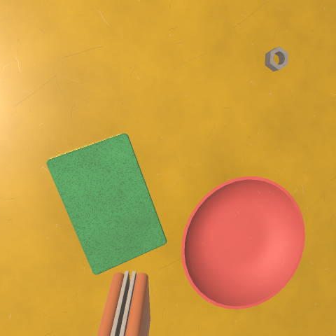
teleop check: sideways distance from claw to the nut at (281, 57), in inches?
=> For the nut at (281, 57): 4.2in right.
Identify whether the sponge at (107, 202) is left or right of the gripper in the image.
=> The answer is left.
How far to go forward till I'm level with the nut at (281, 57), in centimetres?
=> Close to 28.2cm.
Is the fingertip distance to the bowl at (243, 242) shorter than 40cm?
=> Yes.
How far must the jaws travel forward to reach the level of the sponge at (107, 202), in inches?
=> 6.4in or so.
